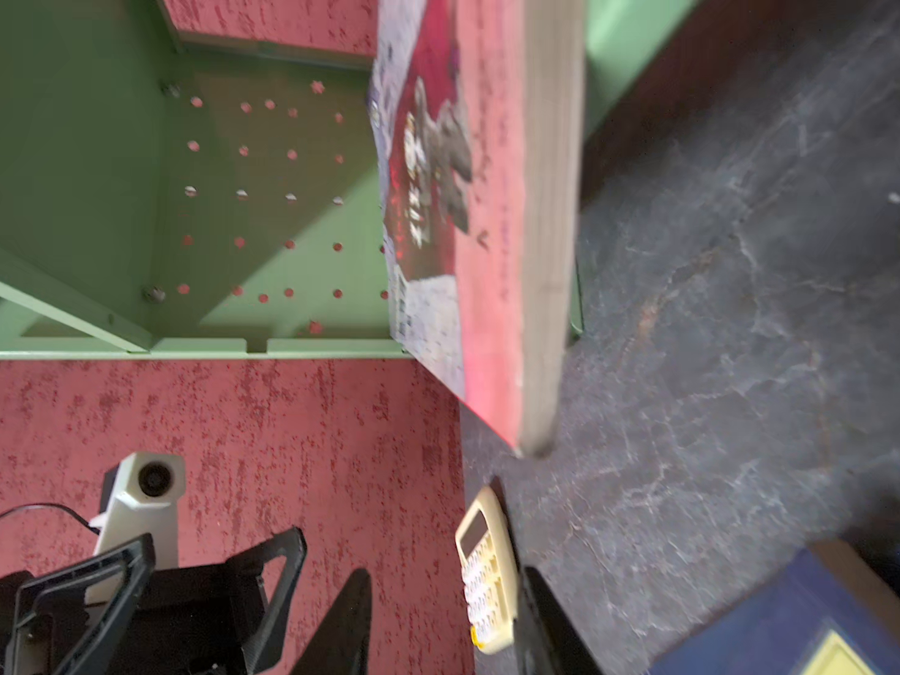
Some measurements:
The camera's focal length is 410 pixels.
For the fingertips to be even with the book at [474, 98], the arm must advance three centimetres.
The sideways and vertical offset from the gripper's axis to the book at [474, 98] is one centimetre right and nine centimetres up.
